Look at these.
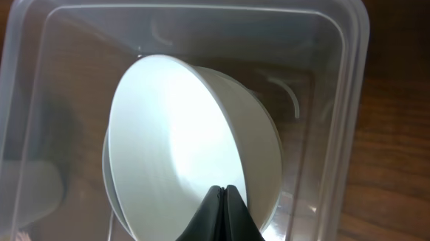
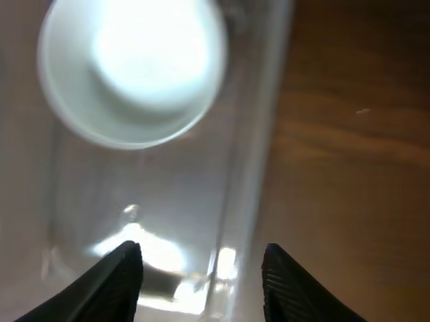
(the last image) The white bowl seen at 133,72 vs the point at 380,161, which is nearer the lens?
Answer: Closer: the white bowl seen at 133,72
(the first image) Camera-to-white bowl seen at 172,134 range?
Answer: The depth is 16.5 centimetres.
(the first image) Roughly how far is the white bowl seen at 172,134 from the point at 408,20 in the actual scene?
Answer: Approximately 17.4 centimetres.
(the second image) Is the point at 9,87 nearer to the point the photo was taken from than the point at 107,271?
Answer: no
